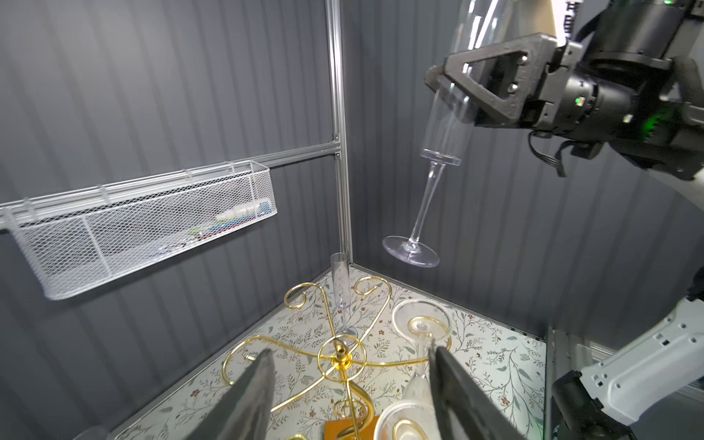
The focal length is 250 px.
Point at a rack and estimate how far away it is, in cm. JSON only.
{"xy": [89, 235], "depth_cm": 36.6}
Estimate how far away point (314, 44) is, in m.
0.769
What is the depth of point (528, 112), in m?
0.234
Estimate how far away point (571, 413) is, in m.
0.408
